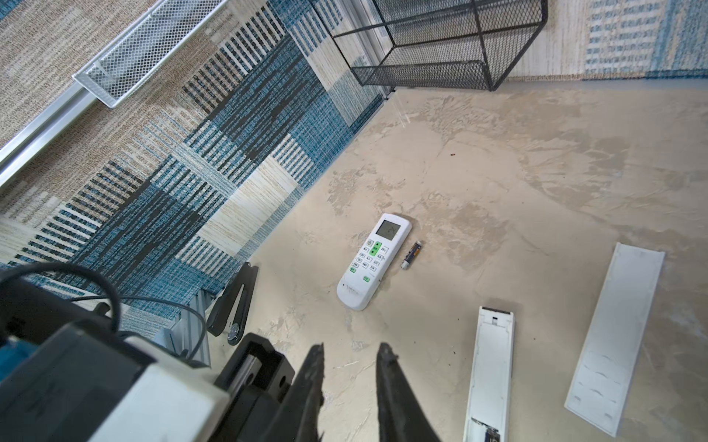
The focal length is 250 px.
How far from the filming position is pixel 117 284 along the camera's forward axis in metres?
0.551

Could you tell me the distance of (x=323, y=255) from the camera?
46.2cm

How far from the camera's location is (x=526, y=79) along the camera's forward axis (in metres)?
0.424

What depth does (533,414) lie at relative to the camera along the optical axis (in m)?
0.211

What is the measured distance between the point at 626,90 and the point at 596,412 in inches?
13.99

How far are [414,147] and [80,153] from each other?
61.5 cm

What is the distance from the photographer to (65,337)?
63 millimetres

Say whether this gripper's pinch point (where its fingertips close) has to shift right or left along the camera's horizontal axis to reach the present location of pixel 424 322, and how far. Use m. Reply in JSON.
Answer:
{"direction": "right", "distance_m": 0.091}

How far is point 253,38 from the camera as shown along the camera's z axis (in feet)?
1.716

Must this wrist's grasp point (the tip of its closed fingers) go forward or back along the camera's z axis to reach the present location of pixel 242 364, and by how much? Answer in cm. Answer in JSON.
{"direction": "forward", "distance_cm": 4.5}

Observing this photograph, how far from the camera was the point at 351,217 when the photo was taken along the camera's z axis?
1.563ft

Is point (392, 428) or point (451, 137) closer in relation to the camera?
point (392, 428)

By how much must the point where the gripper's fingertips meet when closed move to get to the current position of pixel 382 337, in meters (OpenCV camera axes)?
(0.043, 0.092, 0.223)

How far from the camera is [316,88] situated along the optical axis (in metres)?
0.627

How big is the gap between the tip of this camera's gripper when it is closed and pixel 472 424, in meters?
0.196

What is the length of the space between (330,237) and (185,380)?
1.353 ft

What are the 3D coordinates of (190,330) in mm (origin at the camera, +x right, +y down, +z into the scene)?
(-366, 243, 570)

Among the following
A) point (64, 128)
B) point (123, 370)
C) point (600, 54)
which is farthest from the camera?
point (64, 128)

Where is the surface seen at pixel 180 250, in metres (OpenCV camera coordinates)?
(-0.405, 0.073, 0.593)

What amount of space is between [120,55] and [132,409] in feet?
1.847

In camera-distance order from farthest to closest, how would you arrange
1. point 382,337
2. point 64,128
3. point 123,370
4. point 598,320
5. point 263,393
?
point 64,128
point 382,337
point 598,320
point 263,393
point 123,370

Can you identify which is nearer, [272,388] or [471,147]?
[272,388]

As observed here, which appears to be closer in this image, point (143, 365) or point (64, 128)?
point (143, 365)

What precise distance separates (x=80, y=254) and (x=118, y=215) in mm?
100

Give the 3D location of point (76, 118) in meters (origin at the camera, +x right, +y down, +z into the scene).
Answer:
(-0.460, -0.158, 0.418)

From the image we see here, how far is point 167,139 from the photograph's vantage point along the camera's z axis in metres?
0.508

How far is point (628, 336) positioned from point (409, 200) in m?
0.277
